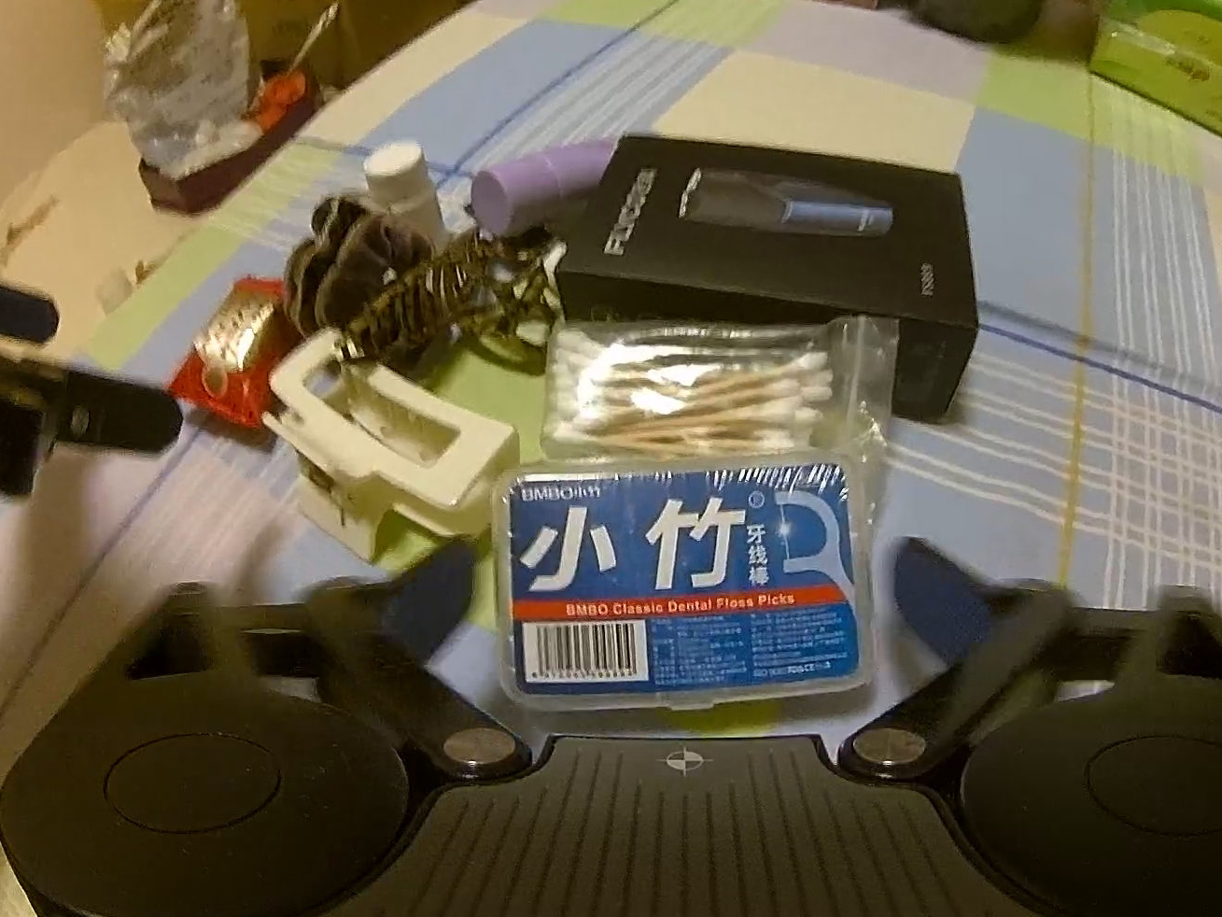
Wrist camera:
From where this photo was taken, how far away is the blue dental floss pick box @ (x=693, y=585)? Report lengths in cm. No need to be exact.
Around 14 centimetres.
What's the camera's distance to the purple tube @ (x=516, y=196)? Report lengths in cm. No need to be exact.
Around 24 centimetres.
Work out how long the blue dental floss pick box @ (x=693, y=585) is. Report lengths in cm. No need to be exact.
Around 8 centimetres.
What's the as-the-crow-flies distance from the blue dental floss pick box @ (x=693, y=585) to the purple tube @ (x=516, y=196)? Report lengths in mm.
Around 157 millimetres.
